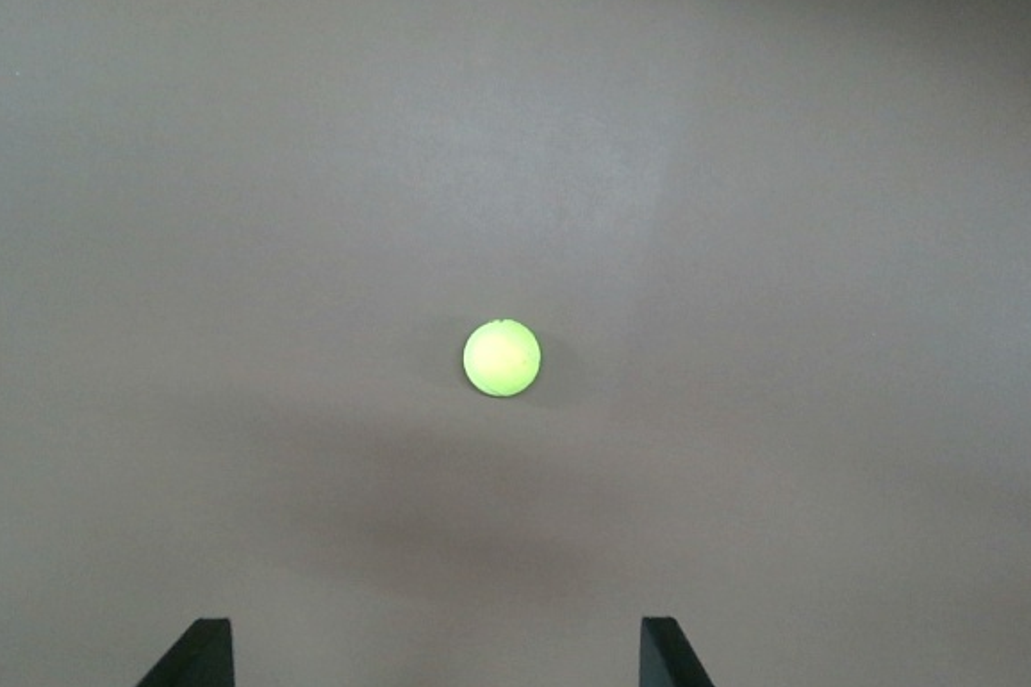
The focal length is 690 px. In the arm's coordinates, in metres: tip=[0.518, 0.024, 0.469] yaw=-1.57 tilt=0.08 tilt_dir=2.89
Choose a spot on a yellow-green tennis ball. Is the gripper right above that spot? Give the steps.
Yellow-green tennis ball: at (503, 352)
Where the gripper would land: (481, 361)
Gap right in the image: about 0.019 m
Gap up in the image: about 0.008 m
Image right, in the arm's axes = (cos(yaw), sin(yaw)) = (cos(-1.57), sin(-1.57)) = (0.001, -1.000)
Image up, in the arm's axes = (-sin(yaw), cos(yaw)) = (1.000, 0.001)
Move = gap right * image right + gap up * image up = 0.019 * (0.001, -1.000) + 0.008 * (1.000, 0.001) = (0.008, -0.019) m
Goal = tip + move = (0.518, 0.024) + (0.008, -0.019) = (0.526, 0.005) m
Distance to move = sqrt(0.008^2 + (-0.019)^2) = 0.021 m
Lined up (within 0.02 m)? 0.021 >= 0.02, so no
